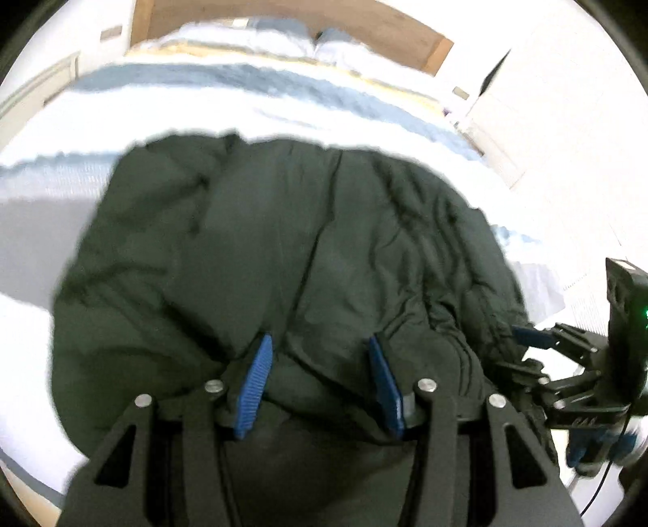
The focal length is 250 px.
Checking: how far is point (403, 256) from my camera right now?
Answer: ~0.177 m
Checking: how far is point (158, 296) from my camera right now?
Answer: ~0.119 m
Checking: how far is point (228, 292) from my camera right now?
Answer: ~0.123 m
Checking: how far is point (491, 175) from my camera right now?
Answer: ~0.724 m
